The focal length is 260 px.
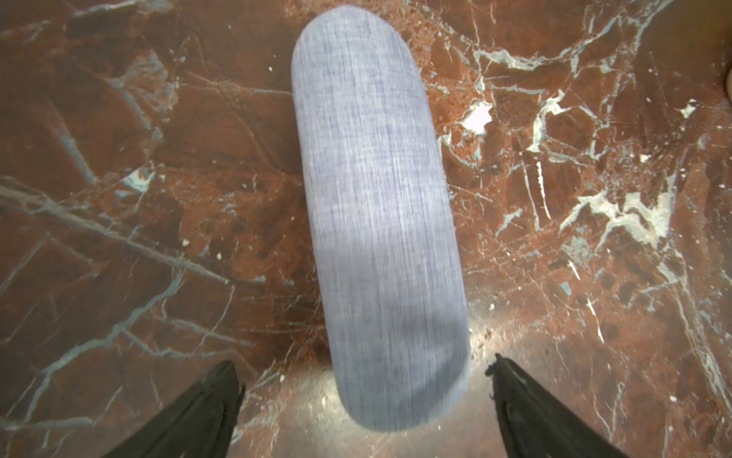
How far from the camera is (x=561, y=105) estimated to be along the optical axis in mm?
156

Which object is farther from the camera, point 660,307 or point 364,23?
point 660,307

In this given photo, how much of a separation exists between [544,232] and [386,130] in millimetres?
117

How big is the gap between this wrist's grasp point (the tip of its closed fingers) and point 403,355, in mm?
15

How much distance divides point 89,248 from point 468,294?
182mm

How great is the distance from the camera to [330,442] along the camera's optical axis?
0.126 m

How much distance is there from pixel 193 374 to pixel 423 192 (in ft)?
0.420

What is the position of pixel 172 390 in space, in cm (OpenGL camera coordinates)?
(-8.7, -6.9, -11.6)

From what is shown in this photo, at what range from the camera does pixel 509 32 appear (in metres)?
0.152

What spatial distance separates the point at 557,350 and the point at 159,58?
25.4cm

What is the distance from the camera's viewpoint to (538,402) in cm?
6.5

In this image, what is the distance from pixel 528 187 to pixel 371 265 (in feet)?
0.375

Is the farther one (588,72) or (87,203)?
(588,72)

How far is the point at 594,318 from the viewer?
15.5 cm

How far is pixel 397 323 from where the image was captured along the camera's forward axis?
95 mm

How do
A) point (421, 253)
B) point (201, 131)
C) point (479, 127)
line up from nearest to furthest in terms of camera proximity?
point (421, 253)
point (201, 131)
point (479, 127)

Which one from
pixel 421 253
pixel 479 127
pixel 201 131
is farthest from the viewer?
pixel 479 127

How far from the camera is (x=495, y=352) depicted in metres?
0.143

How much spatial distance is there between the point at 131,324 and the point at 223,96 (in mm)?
106

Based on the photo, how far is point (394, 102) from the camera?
0.338 ft

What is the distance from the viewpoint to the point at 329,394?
0.127 meters

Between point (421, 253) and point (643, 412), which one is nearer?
point (421, 253)

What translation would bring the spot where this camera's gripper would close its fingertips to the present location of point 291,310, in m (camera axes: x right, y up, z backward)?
(-0.036, 0.013, -0.030)

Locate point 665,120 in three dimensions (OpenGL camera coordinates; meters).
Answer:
(0.199, 0.067, -0.170)

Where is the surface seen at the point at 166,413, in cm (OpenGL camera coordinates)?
(-4.7, -4.1, -6.1)

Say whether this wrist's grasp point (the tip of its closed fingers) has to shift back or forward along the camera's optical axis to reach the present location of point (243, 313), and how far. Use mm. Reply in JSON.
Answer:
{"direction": "forward", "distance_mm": 27}

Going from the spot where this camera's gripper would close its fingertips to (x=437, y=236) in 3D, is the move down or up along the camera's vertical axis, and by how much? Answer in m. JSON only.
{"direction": "up", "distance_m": 0.047}
